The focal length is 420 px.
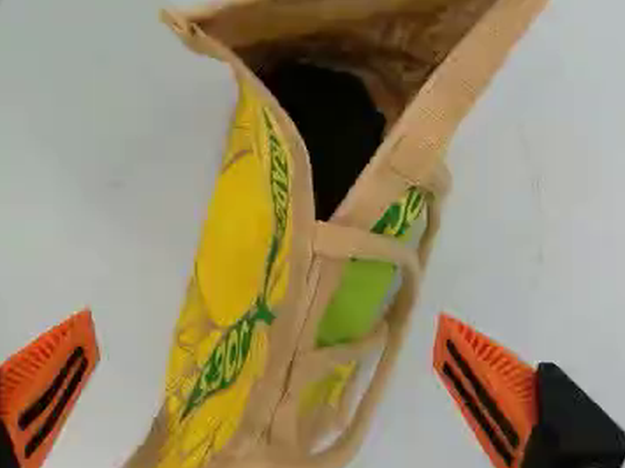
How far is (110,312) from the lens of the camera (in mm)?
532

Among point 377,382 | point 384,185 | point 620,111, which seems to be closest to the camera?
point 384,185

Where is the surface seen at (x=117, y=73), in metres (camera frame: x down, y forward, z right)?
(-0.209, 0.522, -0.254)

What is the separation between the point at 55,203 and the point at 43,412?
489 millimetres

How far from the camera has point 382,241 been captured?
26.9cm

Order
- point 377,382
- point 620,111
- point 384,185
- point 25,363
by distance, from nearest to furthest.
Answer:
1. point 25,363
2. point 384,185
3. point 377,382
4. point 620,111

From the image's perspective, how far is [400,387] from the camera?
0.532 meters

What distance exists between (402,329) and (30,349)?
378mm

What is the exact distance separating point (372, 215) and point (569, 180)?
386 millimetres

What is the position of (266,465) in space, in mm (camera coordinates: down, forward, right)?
(138, 247, -28)

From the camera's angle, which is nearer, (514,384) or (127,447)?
(514,384)

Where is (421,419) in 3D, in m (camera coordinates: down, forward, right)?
(0.230, 0.533, 0.133)

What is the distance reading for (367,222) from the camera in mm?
247

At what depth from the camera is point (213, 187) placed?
0.525 meters

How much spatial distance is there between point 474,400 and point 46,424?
14.5 cm

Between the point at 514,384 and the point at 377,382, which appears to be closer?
the point at 514,384

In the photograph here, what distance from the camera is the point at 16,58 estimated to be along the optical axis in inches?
20.53

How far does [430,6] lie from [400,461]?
50.6 centimetres

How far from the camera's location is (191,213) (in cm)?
52.8

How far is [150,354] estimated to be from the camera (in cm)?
53.3

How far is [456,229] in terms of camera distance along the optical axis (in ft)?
1.725

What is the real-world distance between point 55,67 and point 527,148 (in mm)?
602
